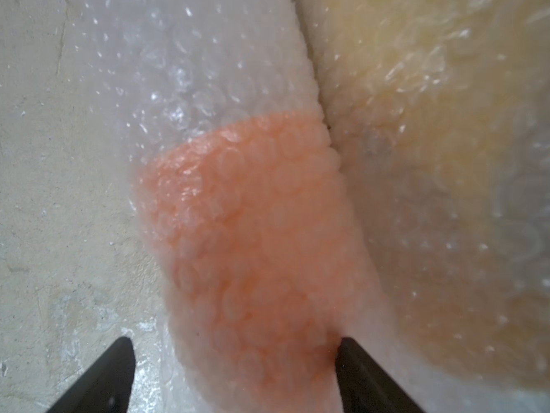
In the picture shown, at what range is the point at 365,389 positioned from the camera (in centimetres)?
8.2

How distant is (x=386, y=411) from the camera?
73 mm

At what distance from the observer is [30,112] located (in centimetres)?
16.6

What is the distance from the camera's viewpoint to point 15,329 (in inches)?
6.61

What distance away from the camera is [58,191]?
0.167 metres

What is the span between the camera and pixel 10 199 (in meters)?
0.166

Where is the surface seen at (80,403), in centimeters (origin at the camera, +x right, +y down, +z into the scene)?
(-4.6, 4.3, 6.1)

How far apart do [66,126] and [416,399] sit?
0.788 ft

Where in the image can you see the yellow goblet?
(439, 120)

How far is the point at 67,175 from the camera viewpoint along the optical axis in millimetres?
167

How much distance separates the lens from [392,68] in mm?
92

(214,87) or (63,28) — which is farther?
(63,28)

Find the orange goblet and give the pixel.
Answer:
(245, 227)

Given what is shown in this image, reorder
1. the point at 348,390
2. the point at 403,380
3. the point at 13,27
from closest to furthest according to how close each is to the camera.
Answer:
the point at 348,390 < the point at 403,380 < the point at 13,27

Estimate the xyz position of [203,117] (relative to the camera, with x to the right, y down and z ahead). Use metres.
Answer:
(-0.022, -0.026, 0.083)

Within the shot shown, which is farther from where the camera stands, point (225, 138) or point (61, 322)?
point (61, 322)

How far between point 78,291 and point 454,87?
214 mm

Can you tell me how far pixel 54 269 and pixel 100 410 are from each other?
14.1cm
